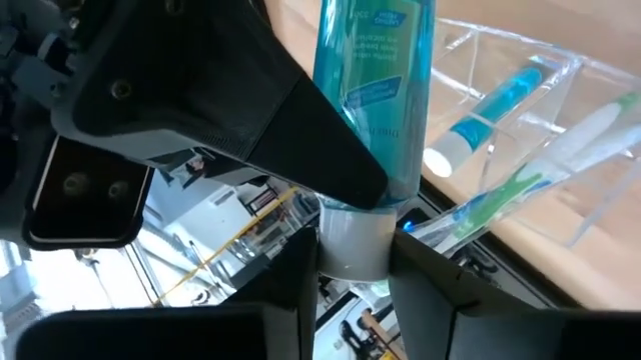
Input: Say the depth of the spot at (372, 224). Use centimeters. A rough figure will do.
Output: 9 cm
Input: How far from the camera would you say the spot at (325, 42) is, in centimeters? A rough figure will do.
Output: 8 cm
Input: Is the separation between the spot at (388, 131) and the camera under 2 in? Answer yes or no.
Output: no
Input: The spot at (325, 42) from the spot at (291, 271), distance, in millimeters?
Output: 56 mm
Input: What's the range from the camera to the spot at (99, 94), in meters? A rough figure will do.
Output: 0.07 m
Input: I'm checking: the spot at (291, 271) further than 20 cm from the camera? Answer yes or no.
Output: no
